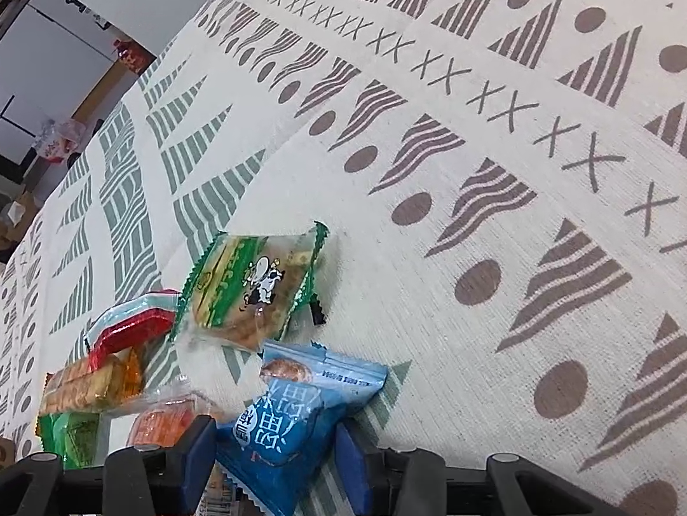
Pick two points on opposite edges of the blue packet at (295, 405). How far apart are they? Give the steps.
Actual size ~ 4.9 cm
Opposite edges: (241, 486), (332, 352)
Apparent size = sqrt((332 - 241)**2 + (486 - 352)**2) = 162 px
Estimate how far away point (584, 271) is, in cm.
11.9
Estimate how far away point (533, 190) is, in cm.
14.2
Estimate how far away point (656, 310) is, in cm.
9.9
